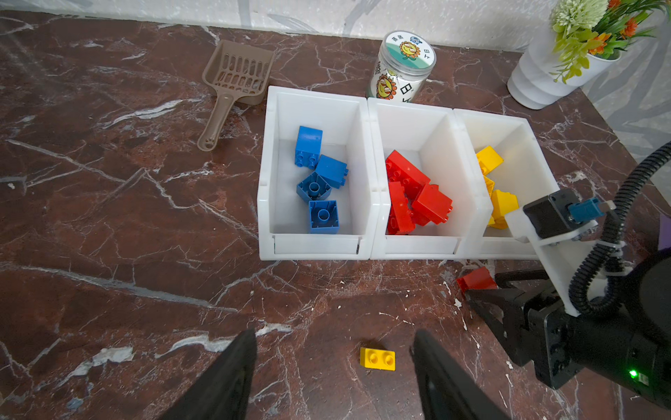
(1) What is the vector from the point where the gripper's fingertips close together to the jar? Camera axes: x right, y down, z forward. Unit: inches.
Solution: (4.1, -9.9, 9.6)
